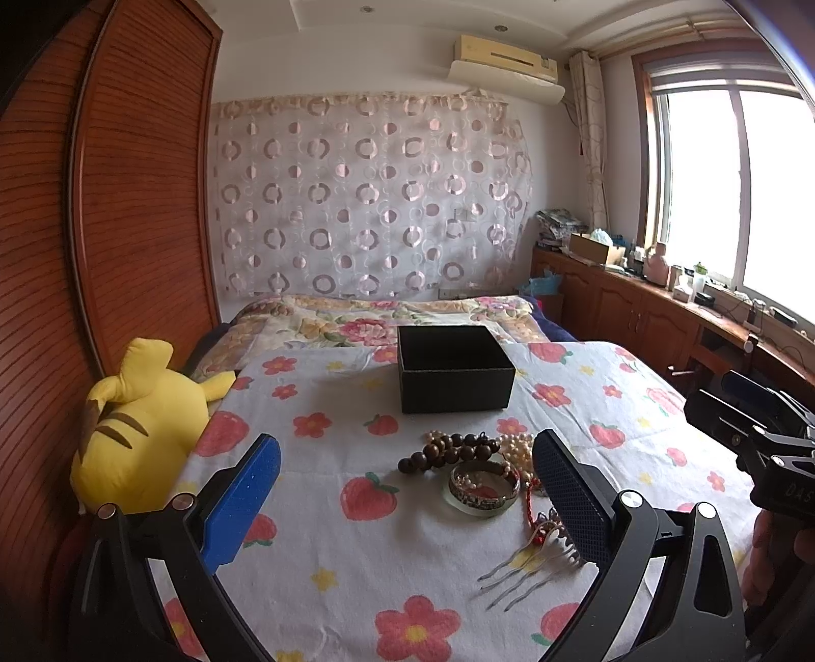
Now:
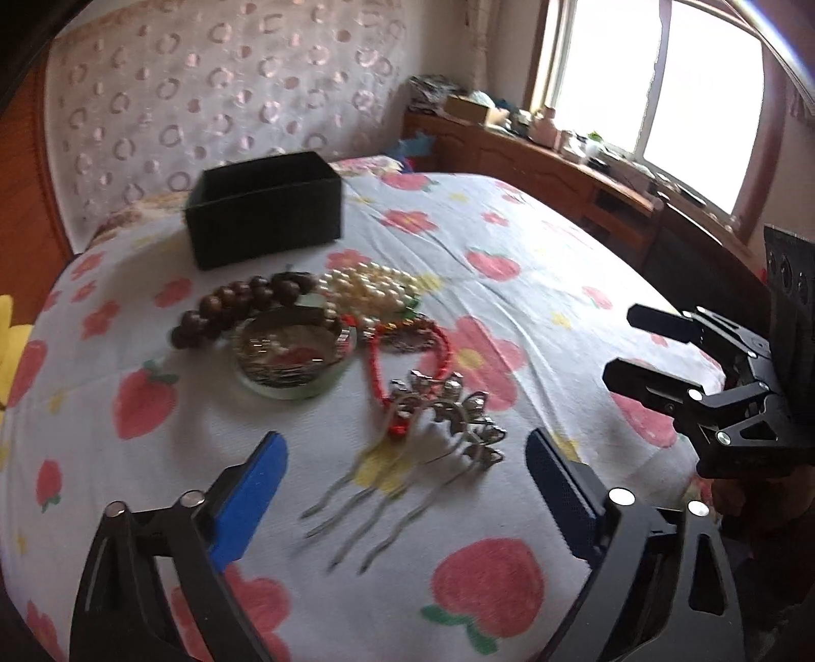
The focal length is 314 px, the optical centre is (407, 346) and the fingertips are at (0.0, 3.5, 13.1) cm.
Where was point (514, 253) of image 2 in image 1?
[623, 424]
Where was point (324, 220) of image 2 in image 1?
[499, 396]
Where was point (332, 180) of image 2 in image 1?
[508, 368]
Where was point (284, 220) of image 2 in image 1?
[471, 392]
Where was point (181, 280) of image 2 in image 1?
[387, 416]
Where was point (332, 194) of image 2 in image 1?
[507, 380]
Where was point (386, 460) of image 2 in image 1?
[529, 555]
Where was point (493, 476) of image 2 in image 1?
[584, 569]
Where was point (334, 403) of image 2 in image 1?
[503, 522]
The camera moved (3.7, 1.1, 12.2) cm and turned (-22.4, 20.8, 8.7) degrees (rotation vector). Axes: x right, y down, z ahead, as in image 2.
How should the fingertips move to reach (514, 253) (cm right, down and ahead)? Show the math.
Same point in image 1: (623, 424)
Lens distortion: too large to triangulate
Depth by eye ≈ 28.0 cm
Right of the camera ≈ 10.3 cm
Down from the camera ≈ -9.0 cm
Offset = (right, down, depth) - fingertips = (10.3, -9.0, 28.0) - (0.0, 3.5, 13.1) = (10.3, -12.5, 14.9) cm
Between the fingers? no
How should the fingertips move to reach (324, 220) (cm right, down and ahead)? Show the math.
Same point in image 1: (499, 396)
Lens distortion: too large to triangulate
Depth by eye ≈ 23.1 cm
Right of the camera ≈ -6.6 cm
Down from the camera ≈ -10.1 cm
Offset = (right, down, depth) - fingertips = (-6.6, -10.1, 23.1) - (0.0, 3.5, 13.1) = (-6.6, -13.6, 10.0) cm
Between the fingers? no
